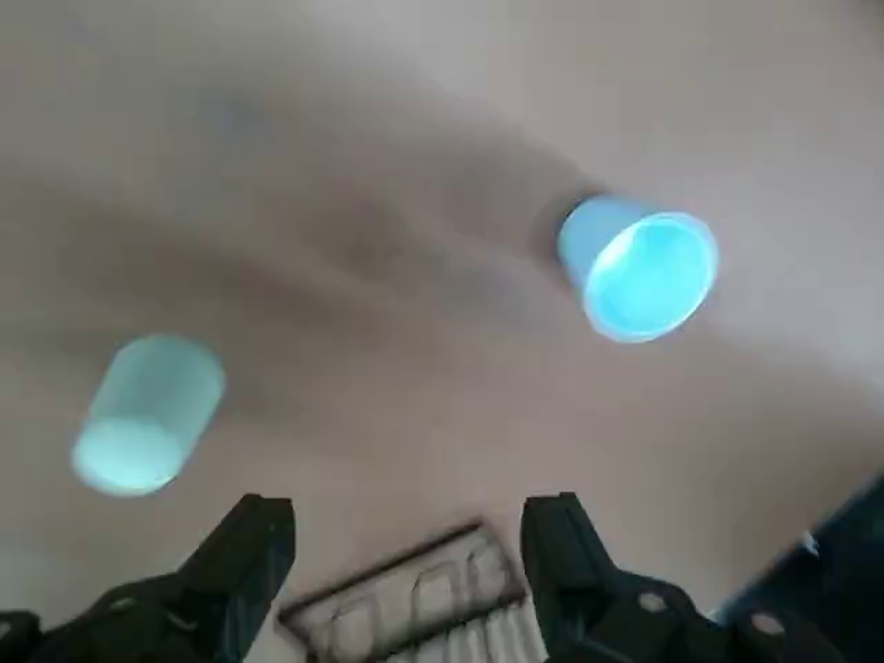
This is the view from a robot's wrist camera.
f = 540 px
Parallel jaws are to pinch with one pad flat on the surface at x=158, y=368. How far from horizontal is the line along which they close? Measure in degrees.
around 6°
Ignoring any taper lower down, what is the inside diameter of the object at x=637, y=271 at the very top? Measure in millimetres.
around 70 millimeters
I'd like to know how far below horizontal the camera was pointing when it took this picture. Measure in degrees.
around 60°
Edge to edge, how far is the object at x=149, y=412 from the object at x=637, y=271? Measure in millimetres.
around 241 millimeters
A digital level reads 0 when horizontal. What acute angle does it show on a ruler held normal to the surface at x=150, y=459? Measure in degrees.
around 77°
